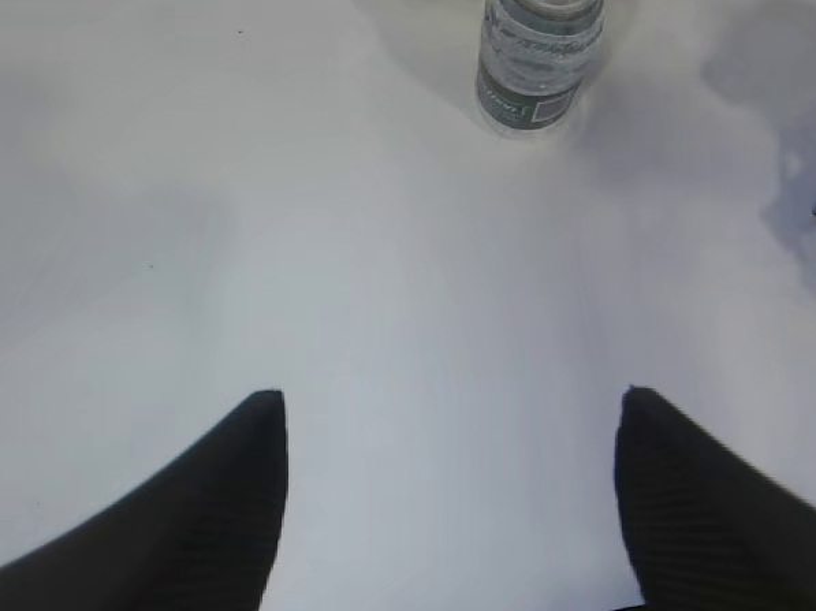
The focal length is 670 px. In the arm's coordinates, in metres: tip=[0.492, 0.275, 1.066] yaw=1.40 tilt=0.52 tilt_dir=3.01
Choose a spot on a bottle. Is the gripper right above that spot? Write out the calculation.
Bottle: pixel (544, 6)
Where the gripper would land: (453, 385)
Gap right in the image: about 0.038 m
Gap up in the image: about 0.166 m
Image right, in the arm's axes = (cos(yaw), sin(yaw)) = (cos(1.40), sin(1.40)) = (0.170, 0.985)
Image up, in the arm's axes = (-sin(yaw), cos(yaw)) = (-0.985, 0.170)
Move = gap right * image right + gap up * image up = 0.038 * (0.170, 0.985) + 0.166 * (-0.985, 0.170) = (-0.157, 0.066) m
Goal = tip + move = (0.492, 0.275) + (-0.157, 0.066) = (0.335, 0.341) m
Length of the move = sqrt((-0.157)^2 + 0.066^2) = 0.170 m
Lined up (within 0.02 m)? 0.170 >= 0.02, so no
